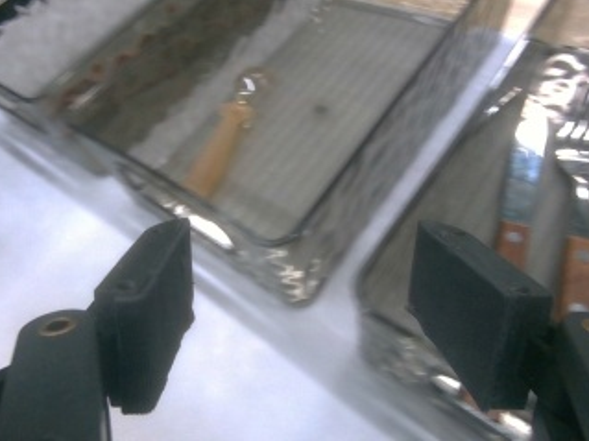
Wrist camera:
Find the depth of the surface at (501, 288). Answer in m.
0.072m
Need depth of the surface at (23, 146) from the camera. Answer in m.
0.321m
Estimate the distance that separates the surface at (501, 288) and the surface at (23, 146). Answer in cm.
37.1cm
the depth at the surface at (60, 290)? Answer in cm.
24.3cm
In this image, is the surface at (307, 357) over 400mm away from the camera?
No
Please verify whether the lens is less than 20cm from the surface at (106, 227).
No
